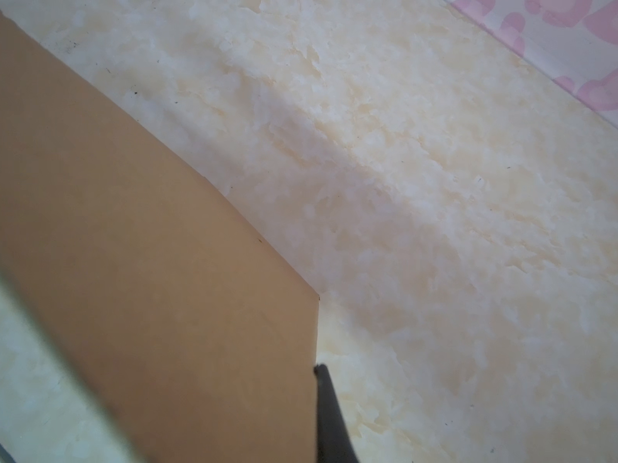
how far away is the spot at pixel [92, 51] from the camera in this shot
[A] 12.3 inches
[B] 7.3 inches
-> A
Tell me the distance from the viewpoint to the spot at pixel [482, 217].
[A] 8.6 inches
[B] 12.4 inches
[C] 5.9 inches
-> B
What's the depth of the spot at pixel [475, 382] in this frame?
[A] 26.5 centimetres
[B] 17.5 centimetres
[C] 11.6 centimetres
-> A
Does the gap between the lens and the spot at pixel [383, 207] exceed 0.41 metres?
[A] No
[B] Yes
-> A
